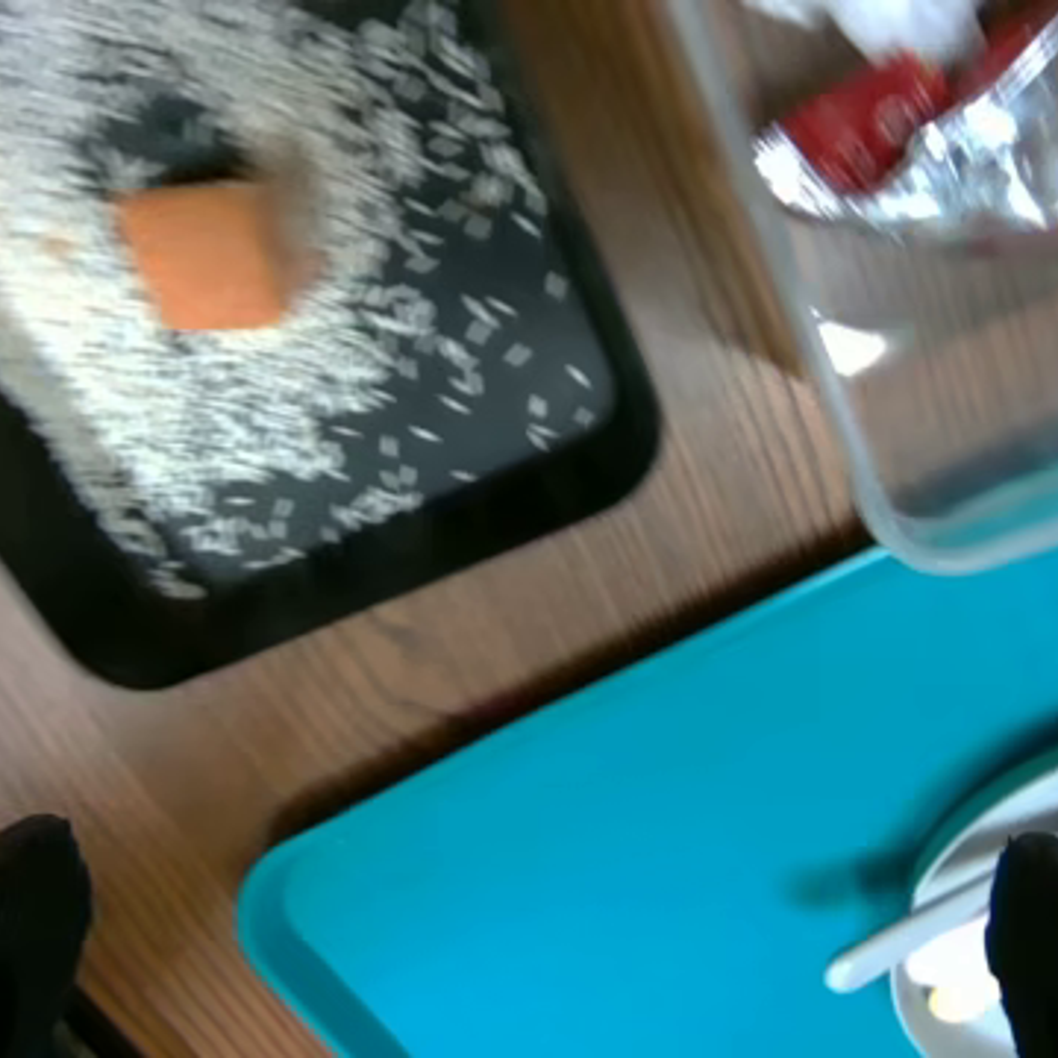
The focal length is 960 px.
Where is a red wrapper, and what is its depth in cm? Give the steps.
Location: (853, 127)
Endpoints: (844, 80), (904, 153)
Size in the image = √((904 − 844)² + (153 − 80)²) = 94 px
Actual size ≈ 2.2 cm
Distance = focal length × actual size ÷ size in the image = 960 × 2.2 ÷ 94 = 22.5 cm
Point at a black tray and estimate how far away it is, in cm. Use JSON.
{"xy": [142, 636], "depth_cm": 29.9}
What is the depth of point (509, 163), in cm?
25.8
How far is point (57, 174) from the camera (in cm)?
25.8
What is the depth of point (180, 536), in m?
0.303
